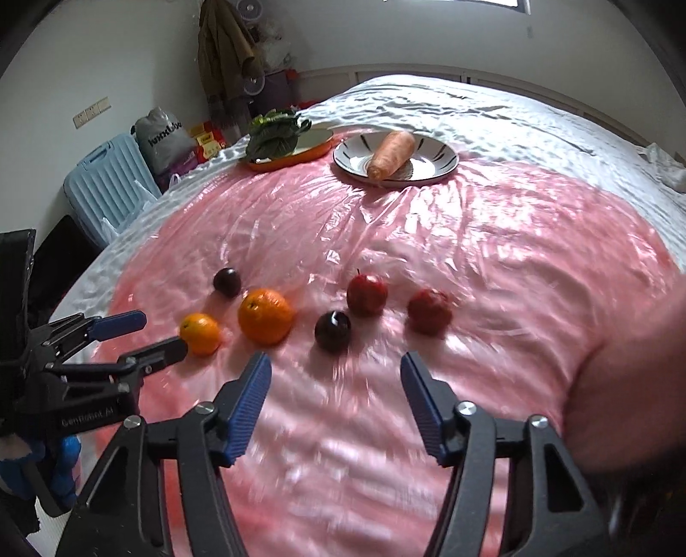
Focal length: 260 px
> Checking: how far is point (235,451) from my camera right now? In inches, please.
2.6
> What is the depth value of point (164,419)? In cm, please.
15.5
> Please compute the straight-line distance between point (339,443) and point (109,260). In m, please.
0.465
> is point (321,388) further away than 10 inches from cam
No
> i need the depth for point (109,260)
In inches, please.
13.1
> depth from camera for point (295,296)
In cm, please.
22.6
